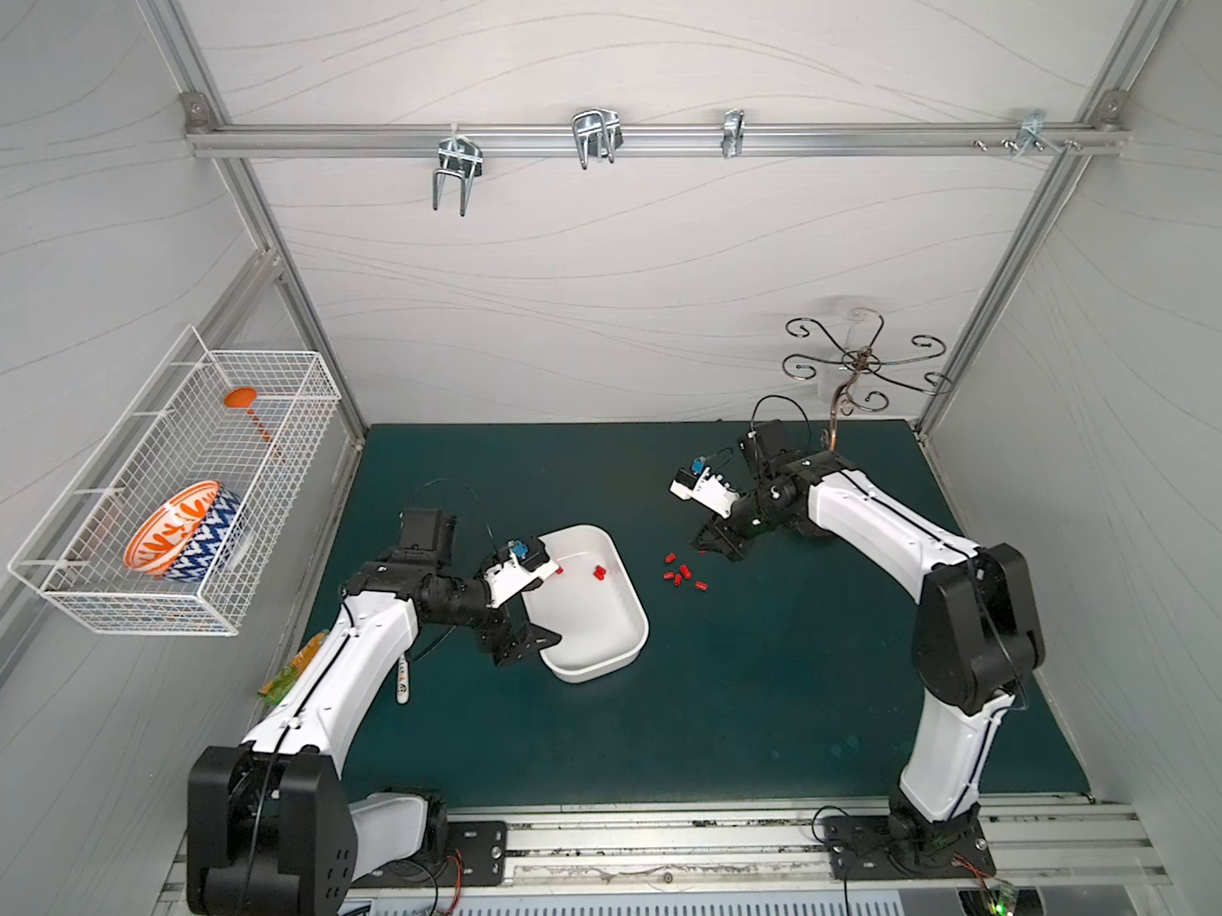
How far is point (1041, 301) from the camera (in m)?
0.947
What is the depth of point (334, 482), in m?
1.190
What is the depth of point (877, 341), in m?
0.912
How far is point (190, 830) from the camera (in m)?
0.408
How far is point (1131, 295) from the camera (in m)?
0.792
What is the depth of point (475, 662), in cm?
73.5
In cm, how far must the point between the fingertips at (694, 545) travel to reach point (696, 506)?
9.9
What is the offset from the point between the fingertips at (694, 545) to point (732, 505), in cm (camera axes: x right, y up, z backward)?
4.3, 6.4, 8.0
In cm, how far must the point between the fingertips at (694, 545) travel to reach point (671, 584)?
12.3
